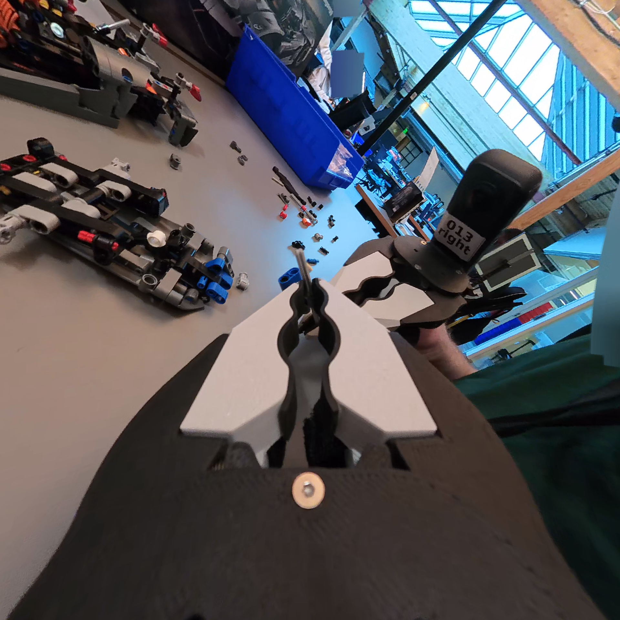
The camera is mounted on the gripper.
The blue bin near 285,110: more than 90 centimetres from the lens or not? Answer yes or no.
no
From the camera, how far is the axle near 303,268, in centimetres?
roughly 13.4 centimetres
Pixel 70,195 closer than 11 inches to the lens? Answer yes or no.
yes
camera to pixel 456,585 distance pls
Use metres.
roughly 0.039 metres
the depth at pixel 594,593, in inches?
roughly 4.7 inches
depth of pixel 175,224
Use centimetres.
roughly 19.0 centimetres
